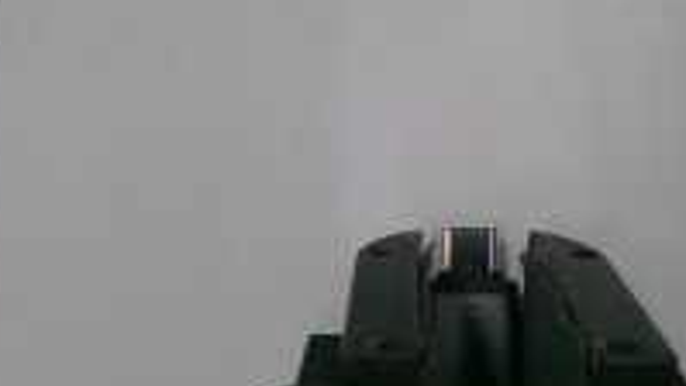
Prompt: Which is nearest the camera out of the small dark adapter and point (60, 329)?
Response: The small dark adapter.

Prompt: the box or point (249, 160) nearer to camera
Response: No box in view, so I can't say.

